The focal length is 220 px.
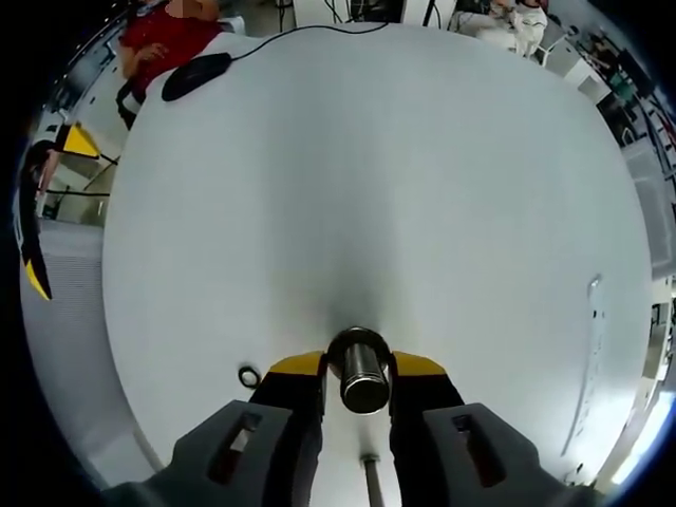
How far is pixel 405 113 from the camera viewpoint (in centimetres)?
16.6

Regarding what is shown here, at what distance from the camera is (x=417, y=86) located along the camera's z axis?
0.566ft

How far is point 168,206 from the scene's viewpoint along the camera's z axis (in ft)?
0.513

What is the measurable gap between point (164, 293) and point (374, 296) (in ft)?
0.577

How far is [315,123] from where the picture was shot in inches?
6.46

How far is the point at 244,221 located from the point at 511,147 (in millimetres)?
260

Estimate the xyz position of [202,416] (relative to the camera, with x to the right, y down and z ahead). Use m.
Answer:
(-0.127, 0.140, 0.129)

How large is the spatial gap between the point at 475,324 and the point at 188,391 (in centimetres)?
24.2

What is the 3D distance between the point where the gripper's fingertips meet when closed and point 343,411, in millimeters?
48

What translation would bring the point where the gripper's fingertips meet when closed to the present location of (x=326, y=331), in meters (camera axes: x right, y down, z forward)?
(-0.017, -0.014, 0.016)

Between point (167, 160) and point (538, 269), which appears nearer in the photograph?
point (538, 269)

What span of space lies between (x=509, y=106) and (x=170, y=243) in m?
0.398

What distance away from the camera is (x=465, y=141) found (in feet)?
0.531

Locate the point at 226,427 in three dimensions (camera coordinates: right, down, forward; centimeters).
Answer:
(-3.6, 5.0, 4.5)

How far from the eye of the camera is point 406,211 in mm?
152

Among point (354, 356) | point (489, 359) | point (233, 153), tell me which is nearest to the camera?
point (354, 356)

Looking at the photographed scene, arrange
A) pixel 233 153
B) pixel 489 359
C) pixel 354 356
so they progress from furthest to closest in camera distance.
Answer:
pixel 233 153, pixel 489 359, pixel 354 356

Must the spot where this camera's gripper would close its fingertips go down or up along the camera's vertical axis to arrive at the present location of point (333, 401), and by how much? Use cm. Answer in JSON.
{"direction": "down", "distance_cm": 3.9}

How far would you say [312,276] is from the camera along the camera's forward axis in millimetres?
146

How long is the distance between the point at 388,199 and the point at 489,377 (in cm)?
16.2

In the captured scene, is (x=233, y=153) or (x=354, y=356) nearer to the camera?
(x=354, y=356)

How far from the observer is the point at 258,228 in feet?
0.496

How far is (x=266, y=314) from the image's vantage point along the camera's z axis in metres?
0.143

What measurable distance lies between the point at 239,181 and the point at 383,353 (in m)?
0.162

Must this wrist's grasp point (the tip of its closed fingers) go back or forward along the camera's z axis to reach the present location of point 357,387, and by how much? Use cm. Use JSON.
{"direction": "back", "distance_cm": 5.2}

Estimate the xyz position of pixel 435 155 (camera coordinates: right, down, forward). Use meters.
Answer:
(0.072, -0.083, 0.159)
